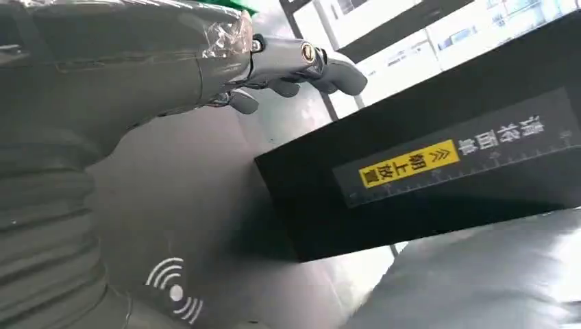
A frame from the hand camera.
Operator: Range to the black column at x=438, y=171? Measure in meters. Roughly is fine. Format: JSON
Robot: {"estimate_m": 0.27}
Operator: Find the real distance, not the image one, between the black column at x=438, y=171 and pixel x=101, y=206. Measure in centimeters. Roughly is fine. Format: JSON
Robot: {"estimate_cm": 28}
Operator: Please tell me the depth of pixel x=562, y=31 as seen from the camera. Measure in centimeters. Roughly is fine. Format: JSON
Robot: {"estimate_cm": 21}
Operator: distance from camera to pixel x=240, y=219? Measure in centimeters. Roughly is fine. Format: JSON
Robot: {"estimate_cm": 31}
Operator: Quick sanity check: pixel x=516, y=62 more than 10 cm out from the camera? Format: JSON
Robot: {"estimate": true}
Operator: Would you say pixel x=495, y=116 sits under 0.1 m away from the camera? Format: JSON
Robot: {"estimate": false}
